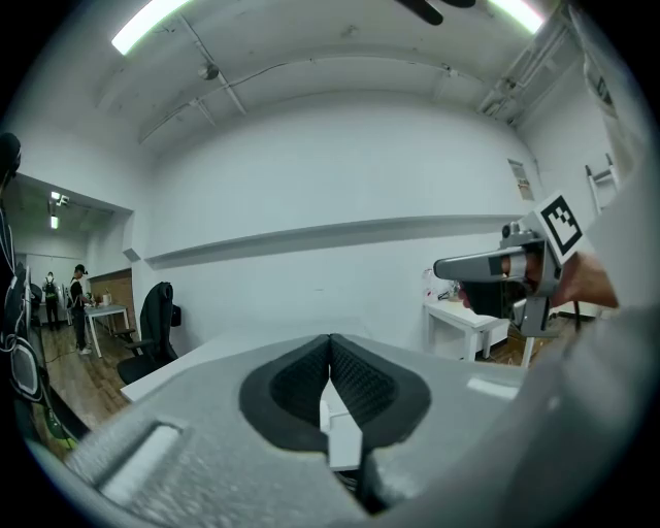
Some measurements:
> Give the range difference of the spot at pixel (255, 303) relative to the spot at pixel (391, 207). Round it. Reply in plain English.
Estimated 0.2 m.
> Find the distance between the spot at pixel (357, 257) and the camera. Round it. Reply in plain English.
Roughly 1.3 m from the viewpoint.
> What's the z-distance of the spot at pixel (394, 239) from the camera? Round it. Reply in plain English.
Approximately 1.3 m.
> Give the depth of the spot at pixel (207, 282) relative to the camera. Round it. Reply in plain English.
Around 1.4 m.
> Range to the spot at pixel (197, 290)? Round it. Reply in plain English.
Approximately 1.5 m.
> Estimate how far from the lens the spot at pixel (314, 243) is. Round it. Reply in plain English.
It's about 1.3 m away.
